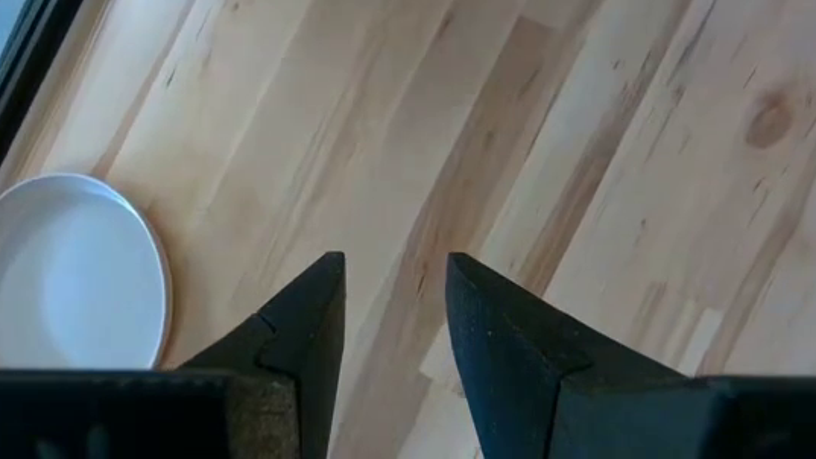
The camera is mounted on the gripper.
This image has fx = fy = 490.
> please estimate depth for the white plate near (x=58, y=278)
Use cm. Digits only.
36.9
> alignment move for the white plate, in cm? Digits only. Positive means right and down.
(-23.6, 13.4)
